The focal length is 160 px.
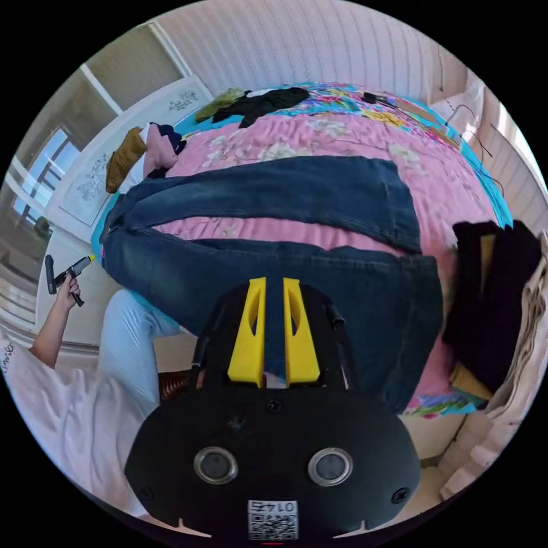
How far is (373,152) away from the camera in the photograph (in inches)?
11.65

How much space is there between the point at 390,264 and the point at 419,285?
0.059m

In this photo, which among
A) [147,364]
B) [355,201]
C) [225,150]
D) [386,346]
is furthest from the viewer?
[225,150]

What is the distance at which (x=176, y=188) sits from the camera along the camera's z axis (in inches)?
15.57

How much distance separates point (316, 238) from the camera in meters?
0.262

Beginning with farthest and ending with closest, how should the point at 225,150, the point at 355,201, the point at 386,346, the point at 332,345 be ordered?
1. the point at 225,150
2. the point at 355,201
3. the point at 386,346
4. the point at 332,345

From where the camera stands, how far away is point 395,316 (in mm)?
192

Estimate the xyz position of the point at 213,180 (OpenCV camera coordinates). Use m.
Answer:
(-0.177, -0.285, 0.384)

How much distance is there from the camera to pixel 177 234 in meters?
0.359

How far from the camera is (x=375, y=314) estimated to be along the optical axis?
20.1 cm

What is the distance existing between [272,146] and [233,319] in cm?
52.1

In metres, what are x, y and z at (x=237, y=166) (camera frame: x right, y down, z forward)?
(-0.109, -0.328, 0.386)

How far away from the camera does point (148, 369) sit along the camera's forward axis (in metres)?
0.333

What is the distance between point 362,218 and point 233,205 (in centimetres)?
27.4

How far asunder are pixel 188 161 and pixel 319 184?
1.848 ft

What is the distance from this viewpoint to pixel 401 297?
197 millimetres

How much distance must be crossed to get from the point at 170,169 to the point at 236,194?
49.7cm

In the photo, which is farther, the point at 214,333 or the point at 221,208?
the point at 221,208

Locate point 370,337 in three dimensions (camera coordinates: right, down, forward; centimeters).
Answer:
(13.2, 7.9, 19.4)

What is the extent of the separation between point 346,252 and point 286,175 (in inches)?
9.08

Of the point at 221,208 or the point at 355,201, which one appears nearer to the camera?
the point at 355,201

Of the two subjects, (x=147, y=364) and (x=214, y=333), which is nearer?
(x=214, y=333)

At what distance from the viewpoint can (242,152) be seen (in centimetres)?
42.1
